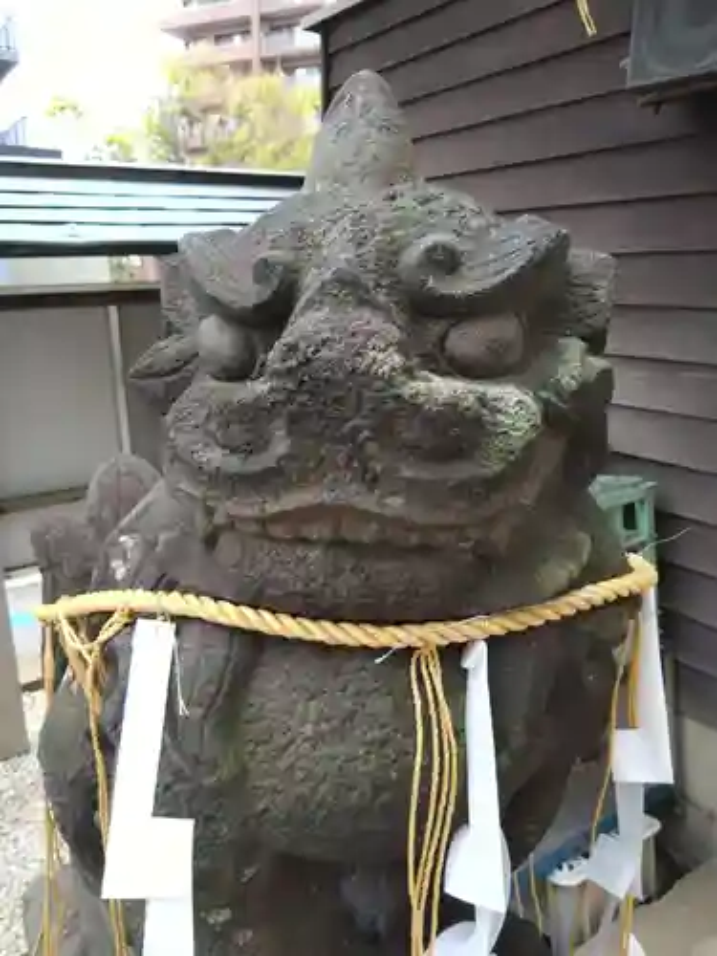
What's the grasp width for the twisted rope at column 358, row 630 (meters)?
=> 0.02 m.
